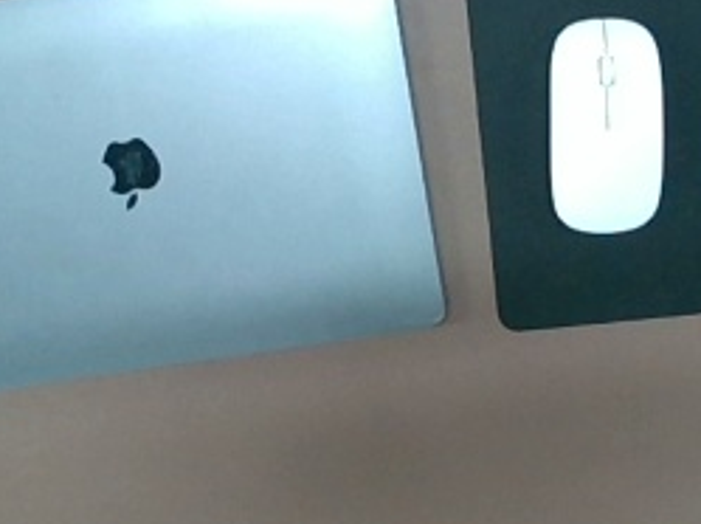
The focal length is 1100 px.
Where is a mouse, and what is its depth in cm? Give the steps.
Position in the image: (603, 60)
Opposite edges: (606, 18), (606, 232)
Size in the image = 232 − 18 = 214 px
Real size ≈ 11.4 cm
Distance = focal length × real size / size in the image = 1100 × 11.4 / 214 = 58.6 cm
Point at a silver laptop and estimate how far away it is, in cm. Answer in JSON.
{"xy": [153, 167], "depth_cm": 58.3}
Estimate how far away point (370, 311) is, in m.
0.588
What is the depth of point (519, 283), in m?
0.594
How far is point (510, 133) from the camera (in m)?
0.584
